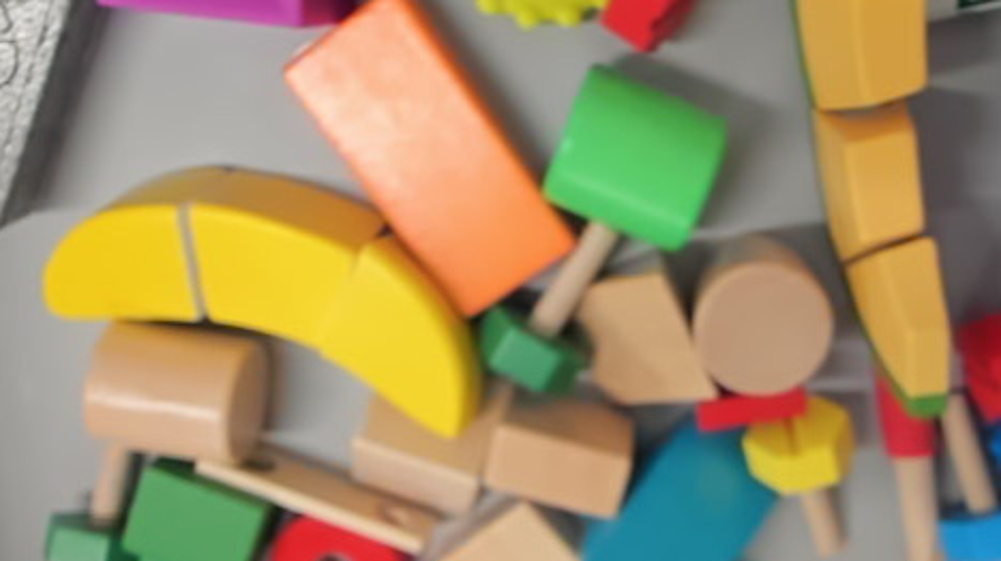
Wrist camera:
Test: the plain wooden cube at <560, 450> width greater than 2.2 cm? (Y/N) Y
